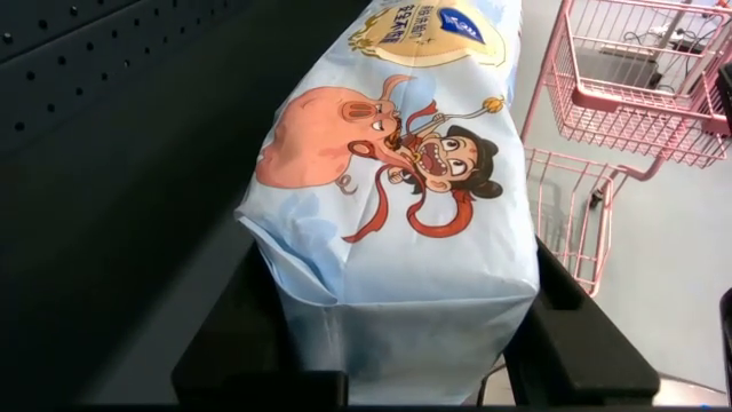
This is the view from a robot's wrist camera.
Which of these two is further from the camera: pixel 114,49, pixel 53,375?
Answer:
pixel 114,49
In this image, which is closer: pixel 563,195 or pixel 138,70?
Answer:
pixel 138,70
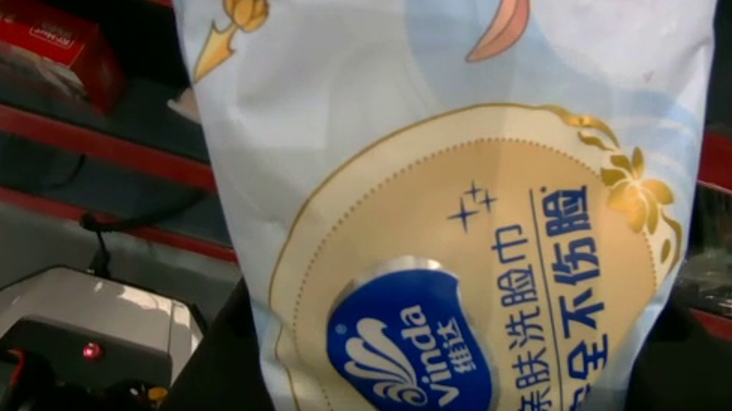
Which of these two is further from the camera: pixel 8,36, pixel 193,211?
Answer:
pixel 193,211
